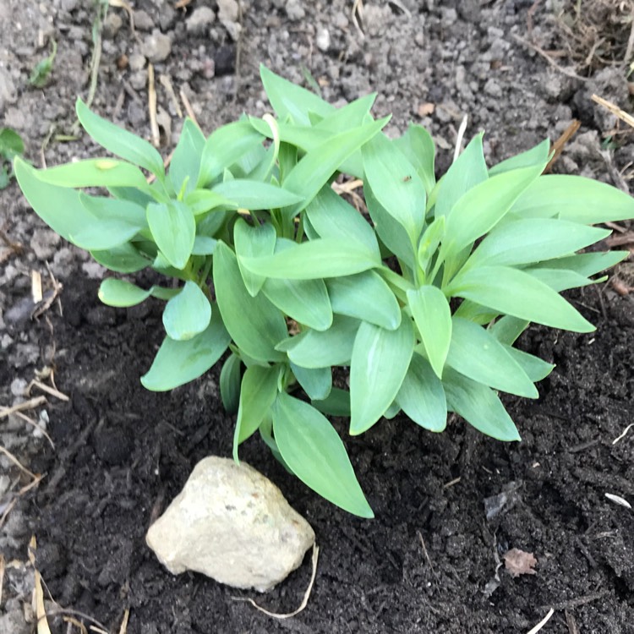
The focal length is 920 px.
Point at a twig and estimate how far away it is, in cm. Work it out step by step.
Position in the image: (305, 595)
Edge pixels: (264, 612), (319, 555)
Size in pixels = sqrt((319 - 264)**2 + (612 - 555)**2) = 79 px
Real size ~ 4.9 cm
Distance = focal length * real size / size in pixels = 920 * 4.9 / 79 = 57.1 cm
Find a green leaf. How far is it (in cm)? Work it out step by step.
Position in the image: (518, 297)
Edge pixels: (456, 276), (593, 325)
Size in pixels = sqrt((593 - 456)**2 + (325 - 276)**2) = 145 px
Real size ~ 7.5 cm
Distance = focal length * real size / size in pixels = 920 * 7.5 / 145 = 47.6 cm
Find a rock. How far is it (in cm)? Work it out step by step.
Position in the image: (231, 527)
Edge pixels: (163, 514), (312, 544)
Size in pixels = sqrt((312 - 163)**2 + (544 - 514)**2) = 152 px
Real size ~ 9.2 cm
Distance = focal length * real size / size in pixels = 920 * 9.2 / 152 = 55.7 cm
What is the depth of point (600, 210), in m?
0.533
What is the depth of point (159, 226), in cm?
49.1
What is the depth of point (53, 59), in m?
0.676
